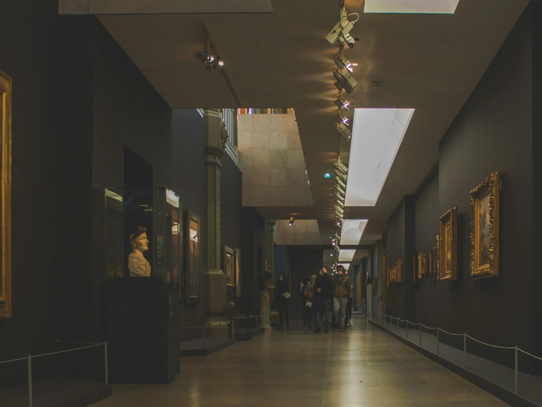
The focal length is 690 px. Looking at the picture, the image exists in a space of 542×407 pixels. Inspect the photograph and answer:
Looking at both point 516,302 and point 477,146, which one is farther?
point 477,146

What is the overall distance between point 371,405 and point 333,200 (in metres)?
18.4

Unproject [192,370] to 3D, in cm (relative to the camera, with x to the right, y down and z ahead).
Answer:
(-129, 276, 1148)

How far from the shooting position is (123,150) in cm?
1108

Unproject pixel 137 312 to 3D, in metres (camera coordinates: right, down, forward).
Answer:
(-1.85, 1.50, 9.59)

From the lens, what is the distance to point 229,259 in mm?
23770

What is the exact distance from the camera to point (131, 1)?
959 cm

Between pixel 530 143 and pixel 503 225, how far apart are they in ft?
6.51

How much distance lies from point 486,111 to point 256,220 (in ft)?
60.0

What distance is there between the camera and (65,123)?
958 cm

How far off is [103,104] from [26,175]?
192 centimetres

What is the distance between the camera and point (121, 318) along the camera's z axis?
31.5 ft

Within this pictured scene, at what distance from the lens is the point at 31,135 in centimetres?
883

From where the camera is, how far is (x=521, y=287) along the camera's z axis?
9193 millimetres

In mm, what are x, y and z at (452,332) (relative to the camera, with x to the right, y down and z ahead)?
(4231, 3005, 16045)

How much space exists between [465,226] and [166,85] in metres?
6.48

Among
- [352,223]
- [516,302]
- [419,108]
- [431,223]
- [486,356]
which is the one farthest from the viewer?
[352,223]

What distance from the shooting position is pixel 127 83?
1135 centimetres

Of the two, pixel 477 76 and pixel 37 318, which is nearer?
pixel 37 318

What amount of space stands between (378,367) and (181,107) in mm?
6543

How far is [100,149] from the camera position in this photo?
987cm

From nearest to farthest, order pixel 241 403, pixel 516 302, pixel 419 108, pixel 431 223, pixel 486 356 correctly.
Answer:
1. pixel 241 403
2. pixel 516 302
3. pixel 486 356
4. pixel 419 108
5. pixel 431 223

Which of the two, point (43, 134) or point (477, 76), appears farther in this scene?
point (477, 76)
